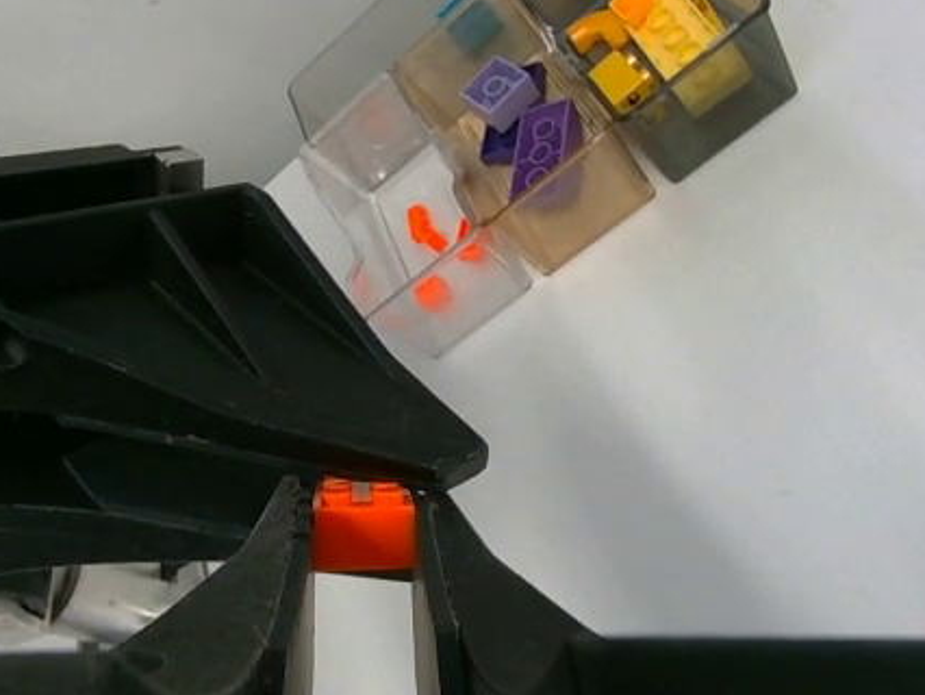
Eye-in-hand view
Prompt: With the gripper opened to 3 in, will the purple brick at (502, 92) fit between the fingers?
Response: yes

